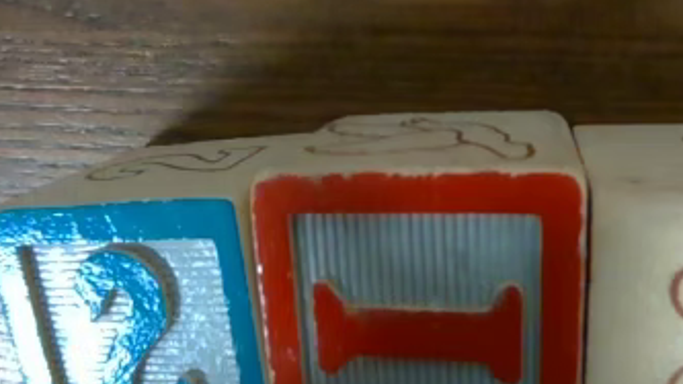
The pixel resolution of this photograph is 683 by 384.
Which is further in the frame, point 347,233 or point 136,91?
point 136,91

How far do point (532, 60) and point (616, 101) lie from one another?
0.011 m

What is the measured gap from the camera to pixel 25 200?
7.2 centimetres

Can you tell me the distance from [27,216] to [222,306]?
0.073 ft

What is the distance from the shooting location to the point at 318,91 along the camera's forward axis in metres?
0.090

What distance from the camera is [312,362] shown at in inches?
2.58

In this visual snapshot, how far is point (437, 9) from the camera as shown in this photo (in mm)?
82

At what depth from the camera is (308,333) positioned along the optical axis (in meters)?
0.065

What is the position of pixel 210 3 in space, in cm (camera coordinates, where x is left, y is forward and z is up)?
(1.8, 9.0, 2.5)

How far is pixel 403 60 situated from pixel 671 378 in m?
0.049

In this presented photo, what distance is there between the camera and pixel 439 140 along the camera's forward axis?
0.069 meters

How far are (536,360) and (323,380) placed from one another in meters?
0.021

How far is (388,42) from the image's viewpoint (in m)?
0.085

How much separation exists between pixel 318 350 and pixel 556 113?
41 mm

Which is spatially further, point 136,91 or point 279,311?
point 136,91

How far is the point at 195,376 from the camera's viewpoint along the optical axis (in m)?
0.070

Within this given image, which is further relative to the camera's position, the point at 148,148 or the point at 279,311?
the point at 148,148

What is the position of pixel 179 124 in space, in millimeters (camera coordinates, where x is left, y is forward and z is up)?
(23, 96, 10)

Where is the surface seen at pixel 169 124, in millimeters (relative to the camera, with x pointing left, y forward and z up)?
(25, 97, 10)

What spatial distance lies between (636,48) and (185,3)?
0.192ft

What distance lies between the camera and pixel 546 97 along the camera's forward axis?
0.082 m
